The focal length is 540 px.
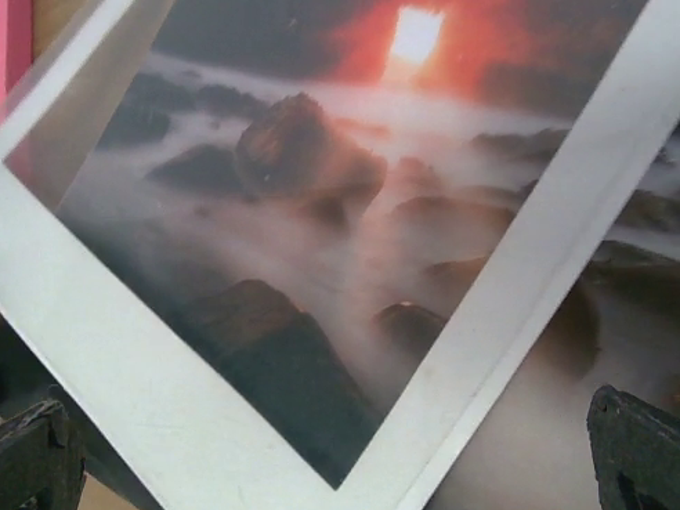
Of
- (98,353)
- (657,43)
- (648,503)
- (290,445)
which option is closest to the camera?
(648,503)

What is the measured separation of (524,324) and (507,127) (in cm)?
6.5

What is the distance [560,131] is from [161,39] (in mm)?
232

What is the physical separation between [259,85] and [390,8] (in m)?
0.07

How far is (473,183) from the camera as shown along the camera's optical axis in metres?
0.18

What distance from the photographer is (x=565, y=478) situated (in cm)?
15.0

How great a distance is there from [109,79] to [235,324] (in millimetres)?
189

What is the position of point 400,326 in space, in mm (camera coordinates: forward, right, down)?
(187, 21, 25)

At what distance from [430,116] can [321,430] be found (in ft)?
0.40

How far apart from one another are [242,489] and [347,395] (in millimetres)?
57

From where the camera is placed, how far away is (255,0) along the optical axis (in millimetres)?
264

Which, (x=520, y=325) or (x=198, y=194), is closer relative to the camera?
(x=520, y=325)

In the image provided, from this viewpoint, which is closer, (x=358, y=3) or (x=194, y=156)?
(x=358, y=3)

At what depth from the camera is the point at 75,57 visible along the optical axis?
0.35 m

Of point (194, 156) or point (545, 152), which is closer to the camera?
point (545, 152)

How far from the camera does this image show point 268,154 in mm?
237

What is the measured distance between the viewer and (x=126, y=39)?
32.2cm

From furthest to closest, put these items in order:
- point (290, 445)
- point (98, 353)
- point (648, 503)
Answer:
1. point (98, 353)
2. point (290, 445)
3. point (648, 503)

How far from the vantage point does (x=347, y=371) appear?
0.20 meters

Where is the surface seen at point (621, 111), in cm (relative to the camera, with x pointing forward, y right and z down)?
(16.1, 8.4, -4.3)

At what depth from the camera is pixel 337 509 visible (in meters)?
0.18

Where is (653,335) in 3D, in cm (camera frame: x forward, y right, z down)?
(14.5, 8.4, 2.1)

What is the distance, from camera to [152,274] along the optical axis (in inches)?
10.14
